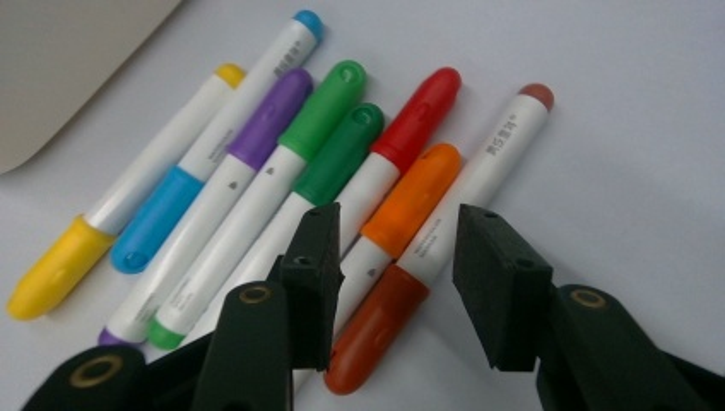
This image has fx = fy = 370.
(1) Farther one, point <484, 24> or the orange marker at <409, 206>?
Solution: point <484, 24>
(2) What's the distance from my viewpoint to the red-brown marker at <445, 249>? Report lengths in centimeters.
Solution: 13.6cm
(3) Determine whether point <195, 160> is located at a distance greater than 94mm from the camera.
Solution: yes
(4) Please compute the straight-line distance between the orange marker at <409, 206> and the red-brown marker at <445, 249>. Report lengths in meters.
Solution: 0.020m
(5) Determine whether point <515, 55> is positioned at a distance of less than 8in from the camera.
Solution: yes
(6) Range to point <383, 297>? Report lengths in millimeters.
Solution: 132mm
